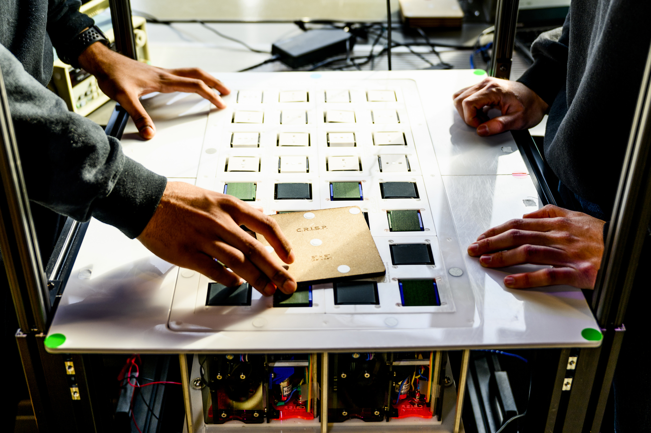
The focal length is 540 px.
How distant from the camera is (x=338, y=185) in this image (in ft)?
3.08

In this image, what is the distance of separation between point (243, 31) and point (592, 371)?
1.67m

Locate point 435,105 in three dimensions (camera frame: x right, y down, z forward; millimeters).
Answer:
(240, -242, 1184)

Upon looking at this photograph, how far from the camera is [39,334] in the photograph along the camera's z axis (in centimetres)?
67

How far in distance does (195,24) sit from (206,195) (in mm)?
1480

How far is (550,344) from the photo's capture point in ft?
2.17

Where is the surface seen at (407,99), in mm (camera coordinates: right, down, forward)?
(182, -260, 1202)

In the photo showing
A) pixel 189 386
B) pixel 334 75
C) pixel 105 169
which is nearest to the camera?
pixel 105 169

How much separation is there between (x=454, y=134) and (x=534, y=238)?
373mm

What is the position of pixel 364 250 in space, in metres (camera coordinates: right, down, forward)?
(0.06, 0.05, 0.80)

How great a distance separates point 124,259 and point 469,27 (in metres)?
1.66

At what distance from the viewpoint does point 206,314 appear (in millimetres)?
705

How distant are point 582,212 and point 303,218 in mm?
478

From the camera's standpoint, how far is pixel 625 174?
23.2 inches

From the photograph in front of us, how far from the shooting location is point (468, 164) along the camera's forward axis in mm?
1005

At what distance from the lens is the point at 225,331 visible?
0.68 metres

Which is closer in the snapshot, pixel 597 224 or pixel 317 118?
pixel 597 224

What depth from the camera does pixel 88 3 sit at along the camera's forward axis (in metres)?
1.68

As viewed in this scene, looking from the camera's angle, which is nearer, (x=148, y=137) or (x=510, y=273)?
(x=510, y=273)

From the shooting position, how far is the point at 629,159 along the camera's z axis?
22.9 inches

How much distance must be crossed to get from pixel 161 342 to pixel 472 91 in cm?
81

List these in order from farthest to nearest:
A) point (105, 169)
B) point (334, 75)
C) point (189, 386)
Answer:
1. point (334, 75)
2. point (189, 386)
3. point (105, 169)

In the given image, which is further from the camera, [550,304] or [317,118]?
[317,118]
